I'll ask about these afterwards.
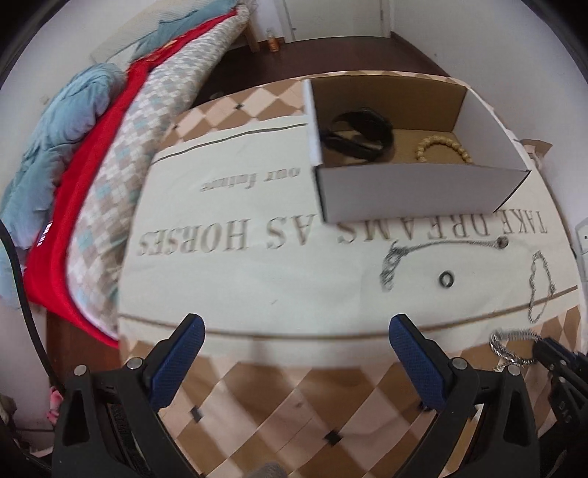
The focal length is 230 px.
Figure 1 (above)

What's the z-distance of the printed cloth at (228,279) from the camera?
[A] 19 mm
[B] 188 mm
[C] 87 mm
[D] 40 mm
B
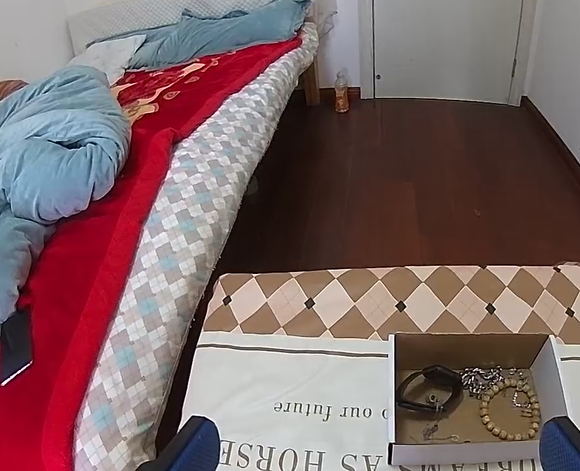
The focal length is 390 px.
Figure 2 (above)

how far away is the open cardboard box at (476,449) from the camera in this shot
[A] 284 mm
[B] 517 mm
A
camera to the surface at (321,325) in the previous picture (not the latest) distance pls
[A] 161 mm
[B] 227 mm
A
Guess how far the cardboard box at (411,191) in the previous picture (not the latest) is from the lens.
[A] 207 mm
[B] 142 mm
B
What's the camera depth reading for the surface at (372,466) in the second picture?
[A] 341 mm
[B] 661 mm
A
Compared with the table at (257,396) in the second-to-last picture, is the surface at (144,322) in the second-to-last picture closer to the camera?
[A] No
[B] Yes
A
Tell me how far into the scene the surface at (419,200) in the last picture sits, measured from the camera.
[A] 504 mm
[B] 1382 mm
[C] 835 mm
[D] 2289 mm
B
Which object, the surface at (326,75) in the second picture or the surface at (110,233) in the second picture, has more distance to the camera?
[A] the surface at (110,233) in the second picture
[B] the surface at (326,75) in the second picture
B
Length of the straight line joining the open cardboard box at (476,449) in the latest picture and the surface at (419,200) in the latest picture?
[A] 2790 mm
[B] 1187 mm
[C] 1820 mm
B
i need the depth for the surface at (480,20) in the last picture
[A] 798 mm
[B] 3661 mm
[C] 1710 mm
C
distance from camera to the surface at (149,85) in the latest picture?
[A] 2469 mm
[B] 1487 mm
B
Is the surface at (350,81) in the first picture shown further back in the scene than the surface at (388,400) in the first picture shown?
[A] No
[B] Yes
B
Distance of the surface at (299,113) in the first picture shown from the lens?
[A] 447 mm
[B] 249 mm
B
